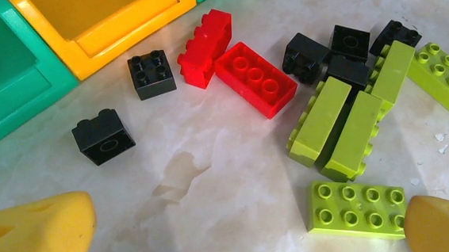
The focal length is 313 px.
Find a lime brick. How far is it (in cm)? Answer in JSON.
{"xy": [359, 207], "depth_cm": 20.4}
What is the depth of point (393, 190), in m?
0.208
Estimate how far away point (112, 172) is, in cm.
23.1
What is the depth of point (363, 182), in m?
0.232
